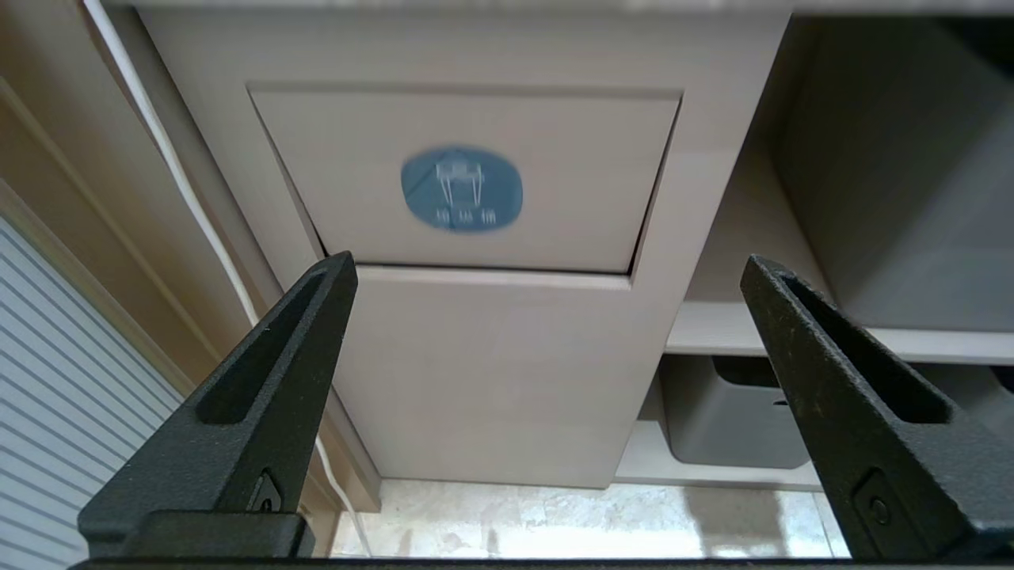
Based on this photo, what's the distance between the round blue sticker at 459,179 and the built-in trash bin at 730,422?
56.3 centimeters
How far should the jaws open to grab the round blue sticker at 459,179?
9.8 centimeters
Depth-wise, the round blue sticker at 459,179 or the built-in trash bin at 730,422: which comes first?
The round blue sticker
